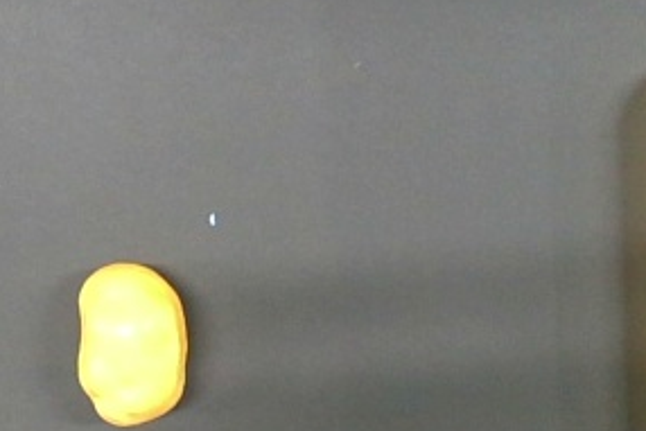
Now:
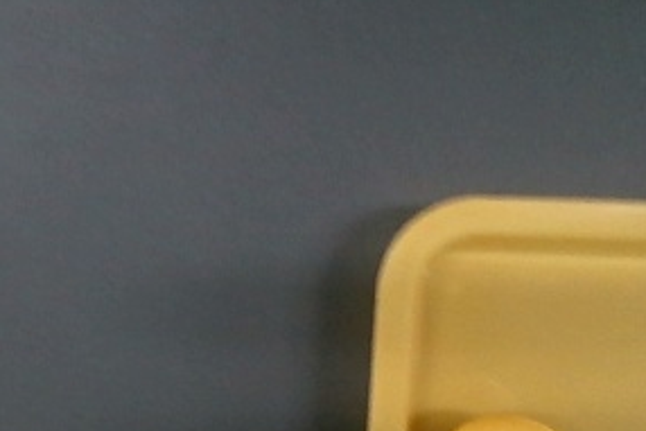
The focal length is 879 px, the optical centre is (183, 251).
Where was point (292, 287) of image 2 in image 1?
[598, 134]
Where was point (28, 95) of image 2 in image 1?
[405, 21]
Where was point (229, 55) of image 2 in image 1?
out of view
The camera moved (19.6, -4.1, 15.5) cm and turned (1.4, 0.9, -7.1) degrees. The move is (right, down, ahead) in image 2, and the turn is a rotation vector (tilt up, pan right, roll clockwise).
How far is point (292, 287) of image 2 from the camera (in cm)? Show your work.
Match in image 1: (598, 134)
Lens distortion: small
With the camera's turn undone = (598, 134) rotated by (-1.4, -0.9, 7.1) degrees = (590, 207)
Parallax in x = 590 - 292 = 298 px
Pixels from centre = 590 - 183 = 407 px
Depth = (focal length * move right - pixels from centre * move ahead) / parallax = (879 * 19.6 - 407 * 15.5) / 298 = (17228.4 - 6308.5) / 298 = 10919.9 / 298 = 36.6 cm
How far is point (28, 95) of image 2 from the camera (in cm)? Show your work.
Match in image 1: (405, 21)
Lens distortion: small
With the camera's turn undone = (405, 21) rotated by (-1.4, -0.9, 7.1) degrees = (414, 73)
Parallax in x = 414 - 28 = 386 px
Pixels from centre = 414 - 183 = 231 px
Depth = (focal length * move right - pixels from centre * move ahead) / parallax = (879 * 19.6 - 231 * 15.5) / 386 = (17228.4 - 3580.5) / 386 = 13647.9 / 386 = 35.4 cm
